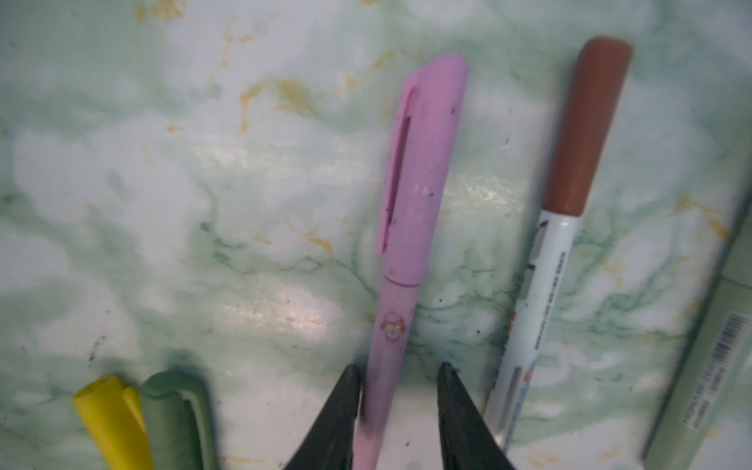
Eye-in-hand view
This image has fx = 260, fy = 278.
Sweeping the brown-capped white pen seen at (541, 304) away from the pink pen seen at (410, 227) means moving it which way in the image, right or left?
right
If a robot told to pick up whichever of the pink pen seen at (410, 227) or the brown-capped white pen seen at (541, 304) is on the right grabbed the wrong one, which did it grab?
the pink pen
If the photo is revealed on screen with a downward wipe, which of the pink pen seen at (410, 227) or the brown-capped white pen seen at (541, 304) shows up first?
the pink pen
